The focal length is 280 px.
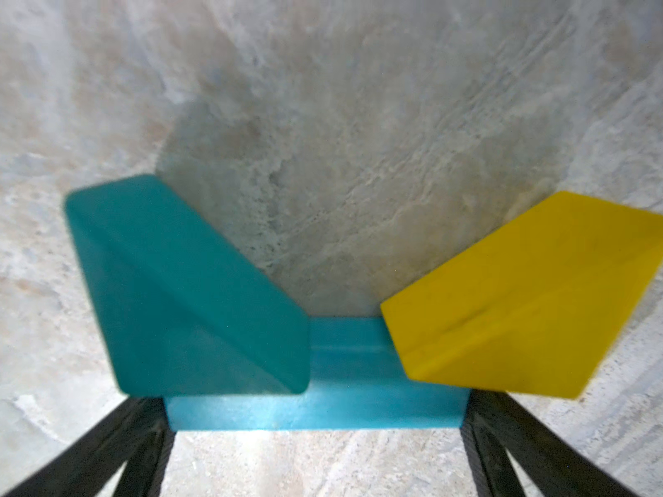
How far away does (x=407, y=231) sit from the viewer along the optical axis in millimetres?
82

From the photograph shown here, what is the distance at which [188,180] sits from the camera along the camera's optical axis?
0.230 ft

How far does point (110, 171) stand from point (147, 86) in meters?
0.022

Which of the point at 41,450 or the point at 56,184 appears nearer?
the point at 56,184

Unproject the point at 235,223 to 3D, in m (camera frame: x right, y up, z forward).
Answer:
(-0.026, 0.006, 0.075)

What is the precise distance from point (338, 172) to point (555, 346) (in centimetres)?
6.3

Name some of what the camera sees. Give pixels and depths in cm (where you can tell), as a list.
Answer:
- teal wedge (185, 292)
- yellow wedge (520, 297): 6.6 cm
- blue block (339, 404)

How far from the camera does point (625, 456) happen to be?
126 mm

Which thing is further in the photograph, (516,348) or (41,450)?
(41,450)

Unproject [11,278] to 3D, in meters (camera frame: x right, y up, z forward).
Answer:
(-0.089, -0.008, 0.072)

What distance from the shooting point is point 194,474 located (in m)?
0.102

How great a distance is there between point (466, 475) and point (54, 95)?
0.179 m

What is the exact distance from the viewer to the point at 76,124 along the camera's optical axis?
0.063 meters

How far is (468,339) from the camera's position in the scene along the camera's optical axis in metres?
0.064

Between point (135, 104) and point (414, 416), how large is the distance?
0.108 m

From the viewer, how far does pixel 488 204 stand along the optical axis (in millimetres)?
82

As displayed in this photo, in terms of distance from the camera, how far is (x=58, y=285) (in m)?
0.074
